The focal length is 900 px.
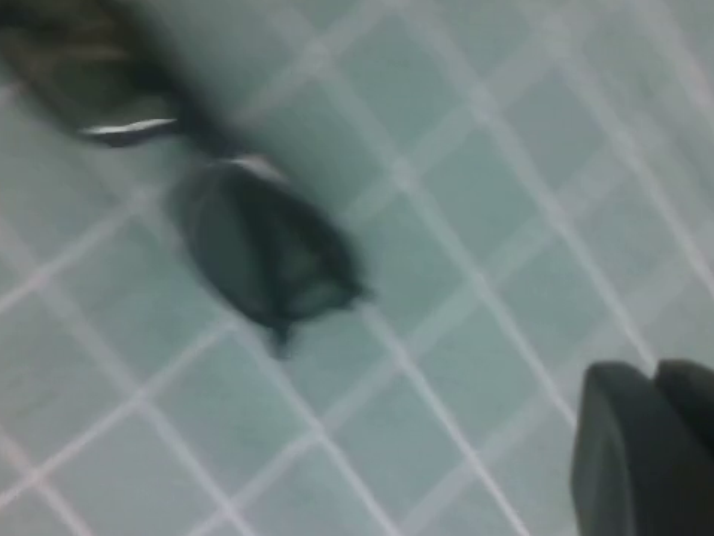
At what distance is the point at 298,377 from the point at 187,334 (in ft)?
0.139

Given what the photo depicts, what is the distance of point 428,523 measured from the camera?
13.07 inches

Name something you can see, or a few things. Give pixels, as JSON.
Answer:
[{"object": "glasses", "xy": [182, 177]}]

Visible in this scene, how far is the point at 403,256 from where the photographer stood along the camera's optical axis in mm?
329

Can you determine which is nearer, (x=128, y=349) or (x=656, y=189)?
(x=128, y=349)

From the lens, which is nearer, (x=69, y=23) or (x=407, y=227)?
(x=69, y=23)

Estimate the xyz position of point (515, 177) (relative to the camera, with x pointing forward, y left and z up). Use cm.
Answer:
(34.6, -6.0, 3.4)

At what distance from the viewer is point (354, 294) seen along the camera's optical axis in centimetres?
31.6

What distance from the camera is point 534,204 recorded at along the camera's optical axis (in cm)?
34.9

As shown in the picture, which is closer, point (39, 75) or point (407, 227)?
point (39, 75)

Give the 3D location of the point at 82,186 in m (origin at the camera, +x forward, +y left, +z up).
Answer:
(0.288, 0.088, 0.026)

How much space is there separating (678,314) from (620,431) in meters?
0.290

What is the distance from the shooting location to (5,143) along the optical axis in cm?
28.0

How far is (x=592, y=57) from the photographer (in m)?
0.359

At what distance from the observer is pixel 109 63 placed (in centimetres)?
29.1

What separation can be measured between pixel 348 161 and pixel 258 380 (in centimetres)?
8.4

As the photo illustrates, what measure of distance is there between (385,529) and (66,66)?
0.193 metres

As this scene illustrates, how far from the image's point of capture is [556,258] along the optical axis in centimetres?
35.2
